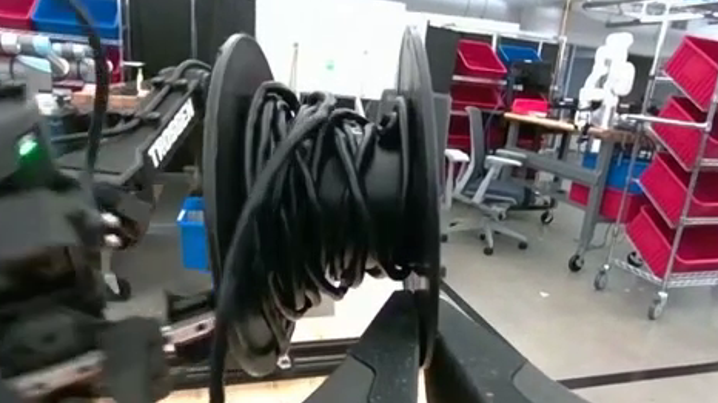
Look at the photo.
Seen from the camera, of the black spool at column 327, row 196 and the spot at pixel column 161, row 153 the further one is the spot at pixel column 161, row 153.
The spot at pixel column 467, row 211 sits four hundred fourteen centimetres from the camera.
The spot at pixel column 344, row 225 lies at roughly eleven centimetres from the camera.
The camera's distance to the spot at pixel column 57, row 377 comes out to twenty-four centimetres.
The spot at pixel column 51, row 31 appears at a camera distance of three hundred forty-four centimetres.
